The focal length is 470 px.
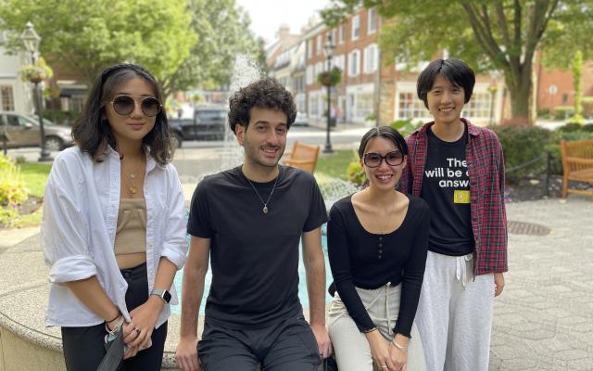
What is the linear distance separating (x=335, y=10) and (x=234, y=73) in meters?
4.12

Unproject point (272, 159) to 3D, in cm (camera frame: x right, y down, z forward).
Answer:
(-11, -12, 216)

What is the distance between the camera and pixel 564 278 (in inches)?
199

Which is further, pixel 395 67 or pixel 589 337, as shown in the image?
pixel 395 67

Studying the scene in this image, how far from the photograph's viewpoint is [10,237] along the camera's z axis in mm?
6445

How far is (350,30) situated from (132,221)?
41621mm

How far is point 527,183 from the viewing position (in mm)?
10430

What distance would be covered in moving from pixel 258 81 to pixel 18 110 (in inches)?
1265

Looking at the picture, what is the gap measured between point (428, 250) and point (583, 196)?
27.9 feet

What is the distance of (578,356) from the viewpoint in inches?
133

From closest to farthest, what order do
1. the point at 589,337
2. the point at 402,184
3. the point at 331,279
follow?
the point at 402,184 → the point at 589,337 → the point at 331,279

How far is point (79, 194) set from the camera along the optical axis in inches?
72.2

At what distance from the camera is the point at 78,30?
2245 cm

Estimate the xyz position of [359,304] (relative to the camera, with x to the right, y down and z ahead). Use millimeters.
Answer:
(314, 588, 2318)

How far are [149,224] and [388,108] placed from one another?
109ft

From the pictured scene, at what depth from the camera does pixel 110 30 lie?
75.6ft

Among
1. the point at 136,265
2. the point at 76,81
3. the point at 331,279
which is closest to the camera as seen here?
the point at 136,265

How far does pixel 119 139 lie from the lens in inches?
79.8

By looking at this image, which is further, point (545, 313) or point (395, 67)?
point (395, 67)

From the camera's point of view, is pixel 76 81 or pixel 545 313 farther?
pixel 76 81

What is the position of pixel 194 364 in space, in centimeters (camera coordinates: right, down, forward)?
(-48, 84, 219)

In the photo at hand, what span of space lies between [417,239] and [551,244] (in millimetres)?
4935

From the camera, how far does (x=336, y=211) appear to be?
7.73 feet
